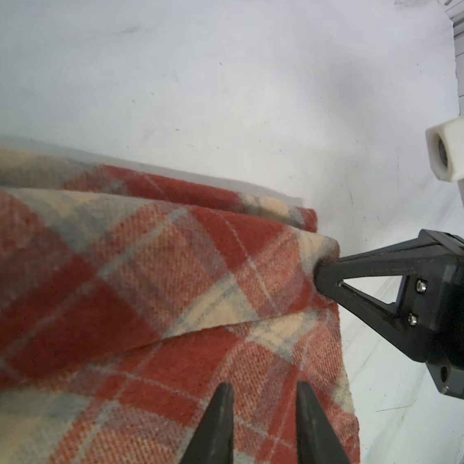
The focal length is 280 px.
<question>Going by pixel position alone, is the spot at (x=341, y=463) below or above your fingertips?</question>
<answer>Below.</answer>
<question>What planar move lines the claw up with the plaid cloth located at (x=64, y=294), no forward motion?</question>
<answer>Left 0.069 m / up 0.025 m.</answer>
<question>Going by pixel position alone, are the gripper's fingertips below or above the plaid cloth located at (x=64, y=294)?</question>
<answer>Below.</answer>
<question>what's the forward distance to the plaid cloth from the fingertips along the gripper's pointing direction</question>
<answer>0.019 m.</answer>
